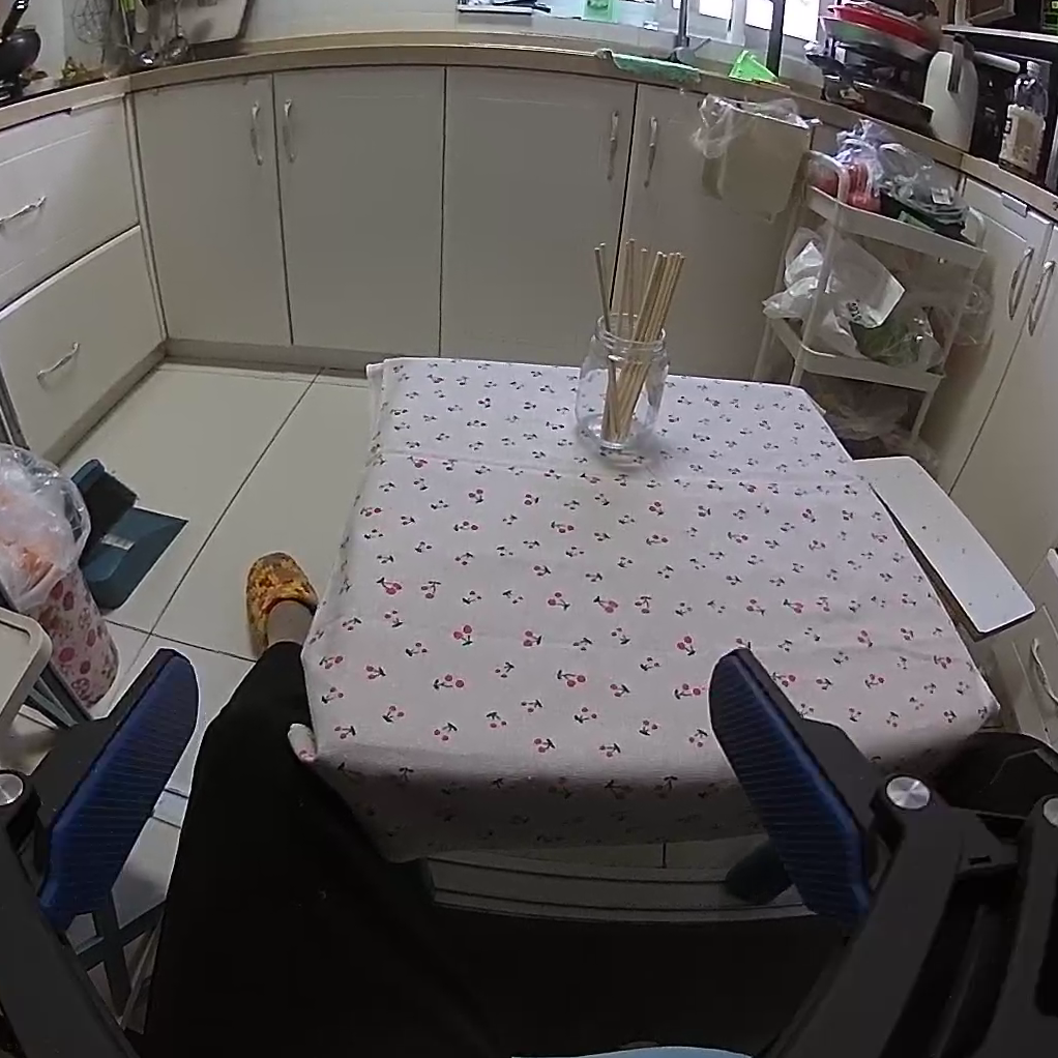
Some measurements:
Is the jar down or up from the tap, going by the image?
Down
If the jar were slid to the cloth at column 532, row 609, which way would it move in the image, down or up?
Down
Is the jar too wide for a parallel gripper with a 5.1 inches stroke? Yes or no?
No
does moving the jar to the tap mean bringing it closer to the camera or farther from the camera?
Farther
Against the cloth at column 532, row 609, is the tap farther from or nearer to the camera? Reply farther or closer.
Farther
